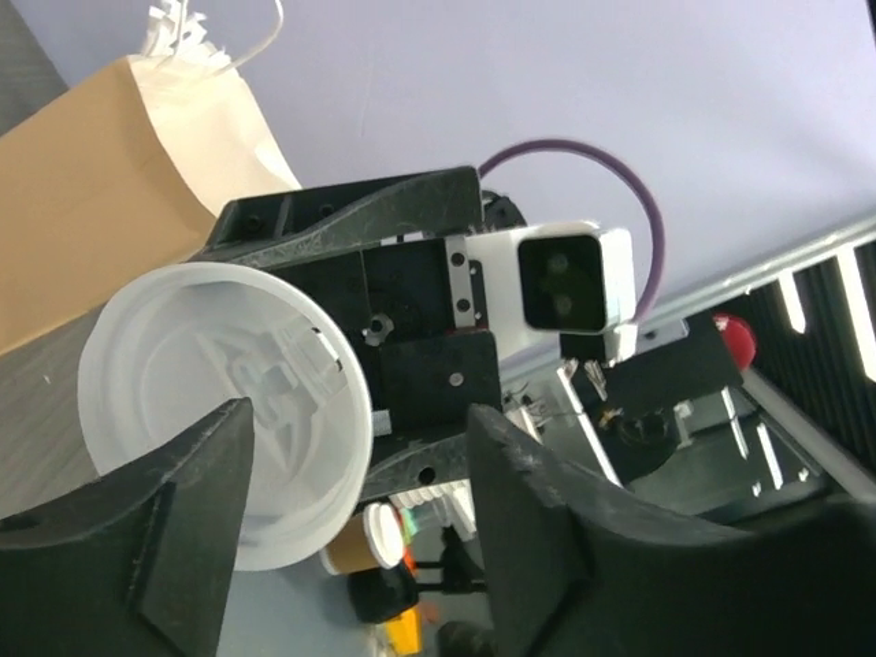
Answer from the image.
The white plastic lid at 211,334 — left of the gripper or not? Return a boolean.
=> True
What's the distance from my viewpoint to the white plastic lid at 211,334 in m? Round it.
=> 0.18 m
